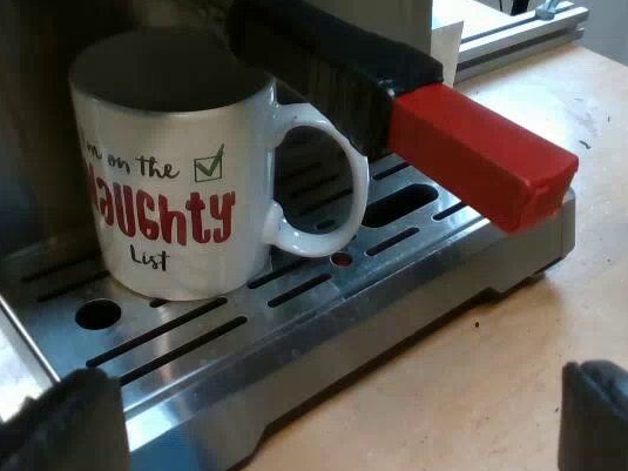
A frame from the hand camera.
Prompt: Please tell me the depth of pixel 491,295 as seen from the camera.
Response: 41.5 cm

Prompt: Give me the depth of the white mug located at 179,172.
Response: 27.4 cm

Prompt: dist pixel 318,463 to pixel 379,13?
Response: 25.4 cm

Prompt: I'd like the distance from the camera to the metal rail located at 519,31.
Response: 66.5 cm

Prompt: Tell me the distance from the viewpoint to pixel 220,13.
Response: 22.7 cm

